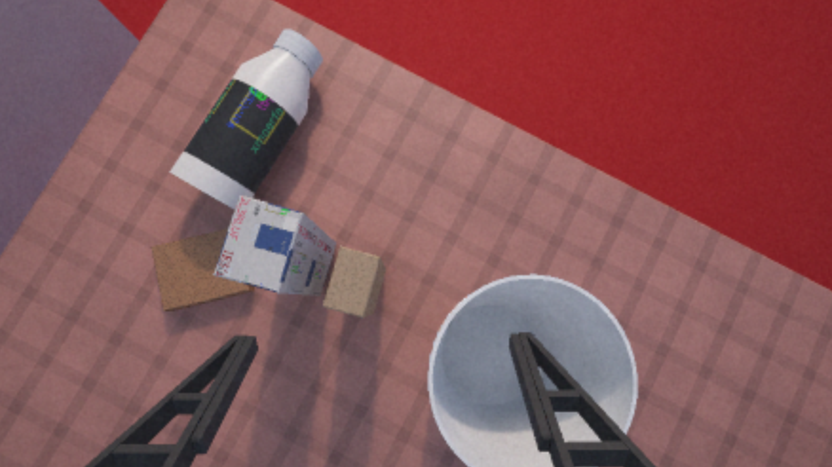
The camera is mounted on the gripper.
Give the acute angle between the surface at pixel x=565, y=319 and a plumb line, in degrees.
~8°
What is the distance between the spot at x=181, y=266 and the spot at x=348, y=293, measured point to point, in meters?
~0.139 m
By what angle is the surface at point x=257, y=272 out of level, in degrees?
~0°
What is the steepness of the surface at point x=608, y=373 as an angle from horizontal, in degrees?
~84°
